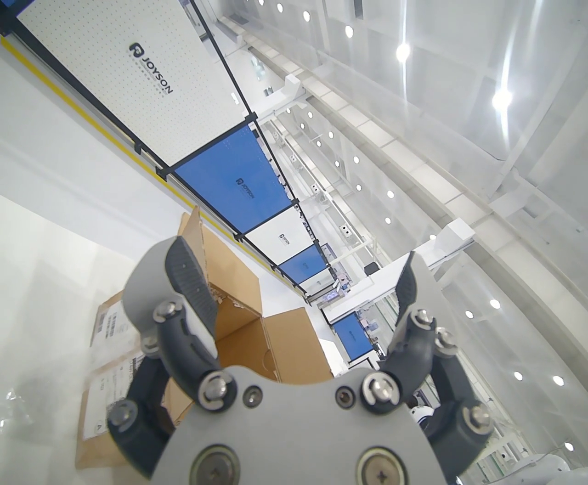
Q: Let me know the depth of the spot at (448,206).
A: I'd say 7.22 m.
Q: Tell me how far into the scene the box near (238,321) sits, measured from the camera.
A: 0.55 m or so.
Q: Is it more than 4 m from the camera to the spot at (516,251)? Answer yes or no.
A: Yes
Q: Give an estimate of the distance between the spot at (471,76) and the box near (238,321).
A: About 8.50 m, straight-line.
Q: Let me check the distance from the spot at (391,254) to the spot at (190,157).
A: Just about 9.06 m.
